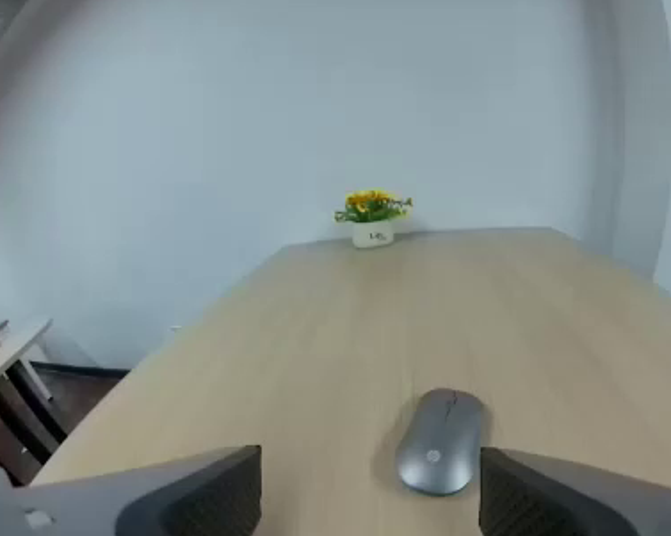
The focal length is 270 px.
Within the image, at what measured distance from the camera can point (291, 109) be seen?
89.9 cm

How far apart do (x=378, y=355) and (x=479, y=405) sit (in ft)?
0.449

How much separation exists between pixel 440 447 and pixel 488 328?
200 mm

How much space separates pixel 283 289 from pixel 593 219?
3.581 feet

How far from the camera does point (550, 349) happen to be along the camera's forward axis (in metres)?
0.237

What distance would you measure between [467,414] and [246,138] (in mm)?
1081

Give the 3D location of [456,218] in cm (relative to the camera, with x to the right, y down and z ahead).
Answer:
(41.7, -18.6, 89.1)

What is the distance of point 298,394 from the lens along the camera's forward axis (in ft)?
0.877

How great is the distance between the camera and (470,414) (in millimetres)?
176

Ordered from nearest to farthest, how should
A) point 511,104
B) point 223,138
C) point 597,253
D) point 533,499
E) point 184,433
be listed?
point 533,499 < point 184,433 < point 597,253 < point 511,104 < point 223,138

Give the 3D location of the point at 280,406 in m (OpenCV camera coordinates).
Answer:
(-0.061, 0.142, 0.255)

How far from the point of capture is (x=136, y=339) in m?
1.573

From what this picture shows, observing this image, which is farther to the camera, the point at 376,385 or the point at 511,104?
the point at 511,104

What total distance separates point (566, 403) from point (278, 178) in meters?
1.029

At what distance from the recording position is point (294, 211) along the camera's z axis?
1027 mm

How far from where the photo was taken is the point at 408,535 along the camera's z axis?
0.113 meters

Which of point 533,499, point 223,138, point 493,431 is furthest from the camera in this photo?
point 223,138

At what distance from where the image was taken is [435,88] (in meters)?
0.769

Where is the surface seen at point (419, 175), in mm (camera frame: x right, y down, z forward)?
(272, -319, 877)

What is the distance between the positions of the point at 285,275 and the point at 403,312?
0.370 metres

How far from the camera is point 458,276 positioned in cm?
47.0

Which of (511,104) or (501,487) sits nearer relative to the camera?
(501,487)

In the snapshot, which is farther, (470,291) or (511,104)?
(511,104)
